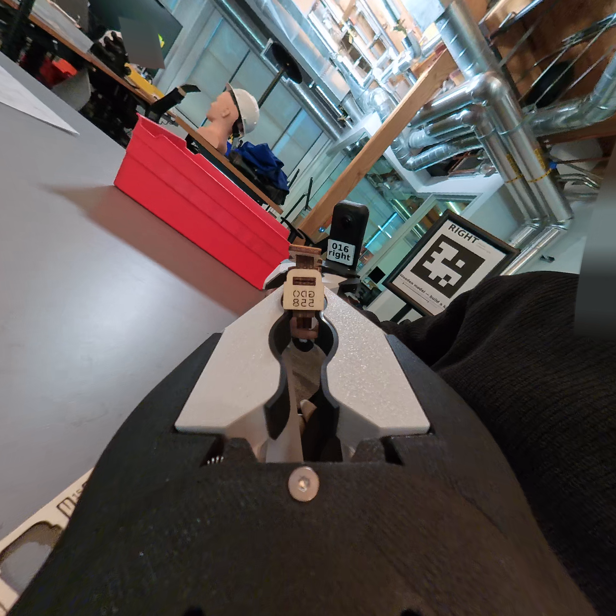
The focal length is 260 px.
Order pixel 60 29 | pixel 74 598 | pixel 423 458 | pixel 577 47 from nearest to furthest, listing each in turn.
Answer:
pixel 74 598
pixel 423 458
pixel 60 29
pixel 577 47

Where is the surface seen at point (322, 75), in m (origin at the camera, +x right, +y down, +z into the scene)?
(0.235, -3.820, 4.247)

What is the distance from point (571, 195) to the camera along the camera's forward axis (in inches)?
103.15

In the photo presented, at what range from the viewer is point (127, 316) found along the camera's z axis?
0.203m

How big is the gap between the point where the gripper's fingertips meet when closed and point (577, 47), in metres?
3.714

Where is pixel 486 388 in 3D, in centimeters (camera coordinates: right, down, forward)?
(17.8, 8.1, 25.8)

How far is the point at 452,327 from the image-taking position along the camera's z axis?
0.385m

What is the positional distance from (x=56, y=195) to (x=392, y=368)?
35.6cm

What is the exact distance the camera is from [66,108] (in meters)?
0.489

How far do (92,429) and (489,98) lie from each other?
288.2 centimetres

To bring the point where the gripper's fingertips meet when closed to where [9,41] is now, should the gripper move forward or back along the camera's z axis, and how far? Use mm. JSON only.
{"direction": "forward", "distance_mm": 659}

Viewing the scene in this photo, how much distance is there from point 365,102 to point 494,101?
2.365 metres

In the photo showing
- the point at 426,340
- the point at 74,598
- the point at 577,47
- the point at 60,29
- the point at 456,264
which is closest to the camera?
the point at 74,598

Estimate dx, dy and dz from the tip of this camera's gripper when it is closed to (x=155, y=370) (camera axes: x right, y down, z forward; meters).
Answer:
(-0.108, 0.059, 0.031)

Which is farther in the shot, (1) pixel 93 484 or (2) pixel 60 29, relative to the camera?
(2) pixel 60 29

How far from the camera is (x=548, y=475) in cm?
19.1

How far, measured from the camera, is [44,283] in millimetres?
175

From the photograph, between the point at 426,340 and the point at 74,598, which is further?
the point at 426,340

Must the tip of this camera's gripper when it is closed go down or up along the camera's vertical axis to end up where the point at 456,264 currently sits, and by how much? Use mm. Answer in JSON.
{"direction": "up", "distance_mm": 122}

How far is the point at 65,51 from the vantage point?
6.459ft

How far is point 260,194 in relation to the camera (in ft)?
5.157

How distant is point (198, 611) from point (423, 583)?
3.3 centimetres

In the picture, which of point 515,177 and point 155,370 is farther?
point 515,177

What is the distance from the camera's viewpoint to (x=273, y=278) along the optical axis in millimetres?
240

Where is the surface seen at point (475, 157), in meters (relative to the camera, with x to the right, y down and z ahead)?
(2.125, -1.905, 3.276)

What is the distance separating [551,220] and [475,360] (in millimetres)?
3304

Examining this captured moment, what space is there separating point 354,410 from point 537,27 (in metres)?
3.887
